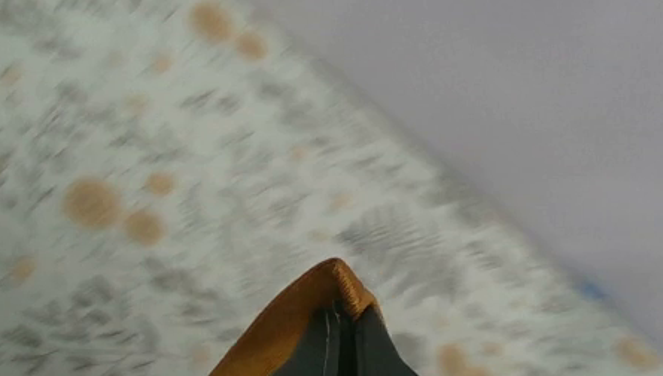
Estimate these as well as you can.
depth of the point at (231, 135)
around 55.6 centimetres

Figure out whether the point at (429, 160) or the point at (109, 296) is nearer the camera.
the point at (109, 296)

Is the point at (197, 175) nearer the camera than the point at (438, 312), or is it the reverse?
the point at (197, 175)

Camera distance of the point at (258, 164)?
around 56.0 centimetres

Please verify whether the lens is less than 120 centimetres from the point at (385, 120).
yes

